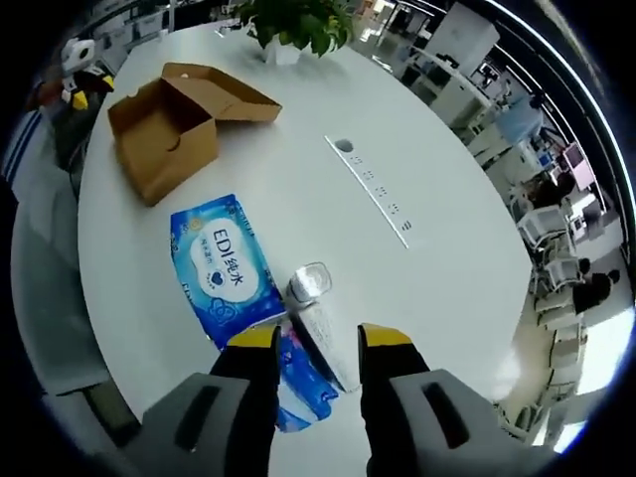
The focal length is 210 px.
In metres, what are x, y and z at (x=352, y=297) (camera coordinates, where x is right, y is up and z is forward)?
(0.050, -0.094, 0.303)

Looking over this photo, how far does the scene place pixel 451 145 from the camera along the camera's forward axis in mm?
608

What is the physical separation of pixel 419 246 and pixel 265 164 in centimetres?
32.8

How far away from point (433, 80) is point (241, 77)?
4150mm

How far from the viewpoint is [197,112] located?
0.281 m

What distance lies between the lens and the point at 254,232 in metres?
0.303

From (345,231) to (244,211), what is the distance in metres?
0.164

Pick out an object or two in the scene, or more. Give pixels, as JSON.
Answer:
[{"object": "small clear plastic bottle", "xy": [316, 308]}]

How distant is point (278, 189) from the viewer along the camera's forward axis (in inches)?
13.41

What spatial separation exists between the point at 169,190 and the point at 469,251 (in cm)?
64.3

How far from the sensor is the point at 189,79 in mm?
340

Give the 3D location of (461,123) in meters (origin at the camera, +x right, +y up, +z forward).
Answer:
(1.999, 1.561, 2.130)

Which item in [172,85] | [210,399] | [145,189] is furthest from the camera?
[172,85]

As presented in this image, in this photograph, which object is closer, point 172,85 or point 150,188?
point 150,188

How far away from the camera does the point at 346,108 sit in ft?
1.619

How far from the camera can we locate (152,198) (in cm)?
25.4

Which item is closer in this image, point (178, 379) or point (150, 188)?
point (178, 379)

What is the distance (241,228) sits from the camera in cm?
26.2
